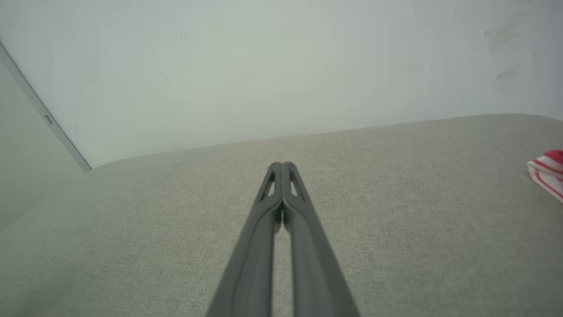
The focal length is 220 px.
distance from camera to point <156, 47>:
59.1 centimeters
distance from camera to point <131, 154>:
83.4 centimeters
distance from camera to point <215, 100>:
63.6 centimeters
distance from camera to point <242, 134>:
67.8 centimeters
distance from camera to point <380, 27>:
46.8 centimeters
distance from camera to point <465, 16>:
42.7 centimeters
